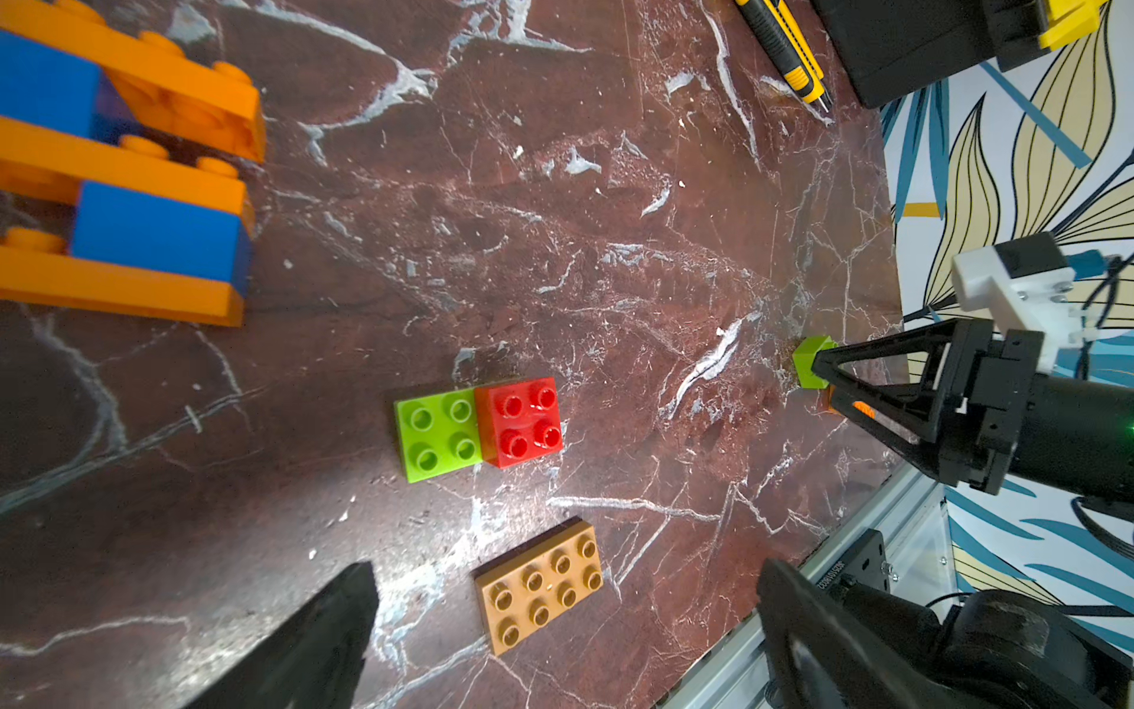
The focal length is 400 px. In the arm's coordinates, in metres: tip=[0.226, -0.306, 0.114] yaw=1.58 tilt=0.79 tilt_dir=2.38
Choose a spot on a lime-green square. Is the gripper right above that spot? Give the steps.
Lime-green square: pixel (437, 435)
Spot straight below the gripper: (437, 487)
Offset right in the image ≈ -0.004 m
Offset up in the image ≈ 0.022 m
Image right, in the arm's axes = (cos(yaw), sin(yaw)) = (cos(1.58), sin(1.58)) = (-0.009, 1.000)
Image up, in the arm's axes = (-sin(yaw), cos(yaw)) = (-1.000, -0.009)
Move = offset right × image right + offset up × image up = -0.004 × (-0.009, 1.000) + 0.022 × (-1.000, -0.009) = (-0.022, -0.004) m
Goal = tip + move = (0.226, -0.306) + (-0.022, -0.004) = (0.204, -0.310) m
Distance to move = √((-0.022)² + (-0.004)²) = 0.022 m
Lined up (within 0.02 m)? 0.022 ≥ 0.02, so no
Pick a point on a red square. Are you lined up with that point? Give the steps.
Red square: pixel (520, 420)
Spot straight below the gripper: (437, 487)
Offset right in the image ≈ 0.025 m
Offset up in the image ≈ 0.028 m
Image right, in the arm's axes = (cos(yaw), sin(yaw)) = (cos(1.58), sin(1.58)) = (-0.009, 1.000)
Image up, in the arm's axes = (-sin(yaw), cos(yaw)) = (-1.000, -0.009)
Move = offset right × image right + offset up × image up = 0.025 × (-0.009, 1.000) + 0.028 × (-1.000, -0.009) = (-0.028, 0.025) m
Goal = tip + move = (0.226, -0.306) + (-0.028, 0.025) = (0.198, -0.281) m
Distance to move = √((-0.028)² + 0.025²) = 0.038 m
Lined up (within 0.02 m)? 0.038 ≥ 0.02, so no
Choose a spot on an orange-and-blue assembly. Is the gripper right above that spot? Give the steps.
Orange-and-blue assembly: pixel (123, 184)
Spot straight below the gripper: (437, 487)
Offset right in the image ≈ -0.094 m
Offset up in the image ≈ 0.093 m
Image right, in the arm's axes = (cos(yaw), sin(yaw)) = (cos(1.58), sin(1.58)) = (-0.009, 1.000)
Image up, in the arm's axes = (-sin(yaw), cos(yaw)) = (-1.000, -0.009)
Move = offset right × image right + offset up × image up = -0.094 × (-0.009, 1.000) + 0.093 × (-1.000, -0.009) = (-0.092, -0.095) m
Goal = tip + move = (0.226, -0.306) + (-0.092, -0.095) = (0.134, -0.401) m
Distance to move = √((-0.092)² + (-0.095)²) = 0.132 m
Lined up (within 0.02 m)? 0.132 ≥ 0.02, so no
